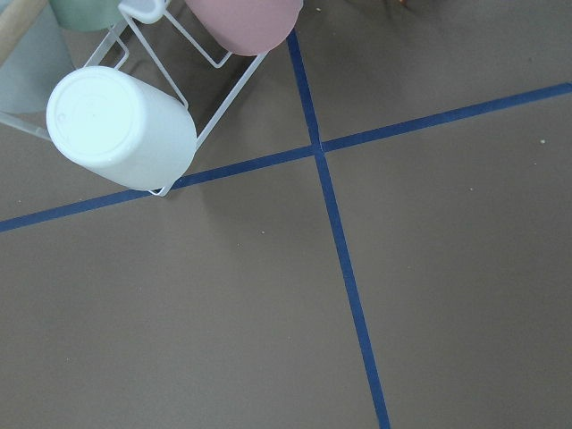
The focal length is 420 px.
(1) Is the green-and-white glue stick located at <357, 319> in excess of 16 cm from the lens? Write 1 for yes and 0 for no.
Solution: No green-and-white glue stick in view, so I can't say.
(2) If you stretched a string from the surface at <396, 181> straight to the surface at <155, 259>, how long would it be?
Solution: 23.4 cm
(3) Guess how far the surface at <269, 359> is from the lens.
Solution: 38.1 cm
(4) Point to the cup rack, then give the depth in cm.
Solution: <231, 95>, 38.5 cm
